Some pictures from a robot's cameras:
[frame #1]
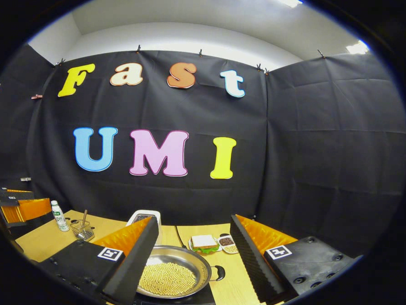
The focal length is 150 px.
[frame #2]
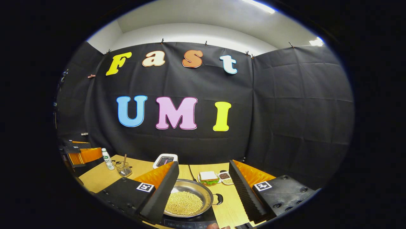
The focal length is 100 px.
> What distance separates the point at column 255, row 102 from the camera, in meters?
~1.074 metres
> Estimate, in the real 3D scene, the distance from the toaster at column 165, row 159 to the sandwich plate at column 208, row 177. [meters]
~0.291 metres
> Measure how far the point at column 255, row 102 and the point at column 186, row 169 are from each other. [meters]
~1.050 metres
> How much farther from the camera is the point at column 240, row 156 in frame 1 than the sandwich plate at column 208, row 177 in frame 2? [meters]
0.534 metres
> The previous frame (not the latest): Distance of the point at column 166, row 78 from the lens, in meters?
~0.964 metres
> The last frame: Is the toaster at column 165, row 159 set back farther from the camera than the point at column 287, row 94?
nope
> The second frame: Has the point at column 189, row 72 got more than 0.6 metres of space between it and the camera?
yep
